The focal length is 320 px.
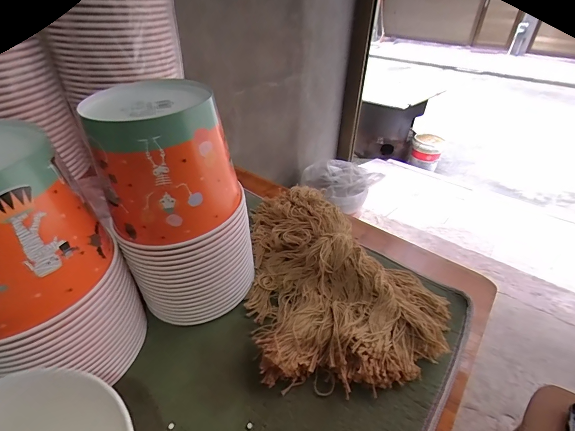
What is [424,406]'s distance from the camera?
0.359 meters

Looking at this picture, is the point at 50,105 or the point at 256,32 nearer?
the point at 50,105

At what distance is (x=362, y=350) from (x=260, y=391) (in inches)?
5.01

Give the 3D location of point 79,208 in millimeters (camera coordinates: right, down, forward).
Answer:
(-195, -7, 296)

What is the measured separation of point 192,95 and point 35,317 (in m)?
0.256

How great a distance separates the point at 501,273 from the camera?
58.48 inches

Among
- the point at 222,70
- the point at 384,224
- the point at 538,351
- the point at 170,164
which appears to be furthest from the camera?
the point at 384,224

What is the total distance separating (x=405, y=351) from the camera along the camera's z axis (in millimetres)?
392

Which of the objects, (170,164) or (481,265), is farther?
(481,265)

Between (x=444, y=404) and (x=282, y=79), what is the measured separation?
1.121 metres

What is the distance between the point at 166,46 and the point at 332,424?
532 mm

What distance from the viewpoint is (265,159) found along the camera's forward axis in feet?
4.162

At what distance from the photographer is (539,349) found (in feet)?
3.867

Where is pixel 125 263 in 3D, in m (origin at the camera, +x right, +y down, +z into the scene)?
(-0.196, 0.058, 0.383)

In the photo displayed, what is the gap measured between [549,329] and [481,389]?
0.452m

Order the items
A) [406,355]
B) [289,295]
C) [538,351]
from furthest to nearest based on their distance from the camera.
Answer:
[538,351] → [289,295] → [406,355]

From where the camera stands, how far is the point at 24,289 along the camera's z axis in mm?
259

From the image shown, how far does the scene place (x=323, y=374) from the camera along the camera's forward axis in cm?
38.3

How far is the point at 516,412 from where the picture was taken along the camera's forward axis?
1006 millimetres

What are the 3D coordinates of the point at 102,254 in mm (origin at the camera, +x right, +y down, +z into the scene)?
(-189, 40, 323)

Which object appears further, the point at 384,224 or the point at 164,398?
the point at 384,224

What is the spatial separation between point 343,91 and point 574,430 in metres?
1.423

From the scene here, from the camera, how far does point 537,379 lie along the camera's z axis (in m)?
1.101
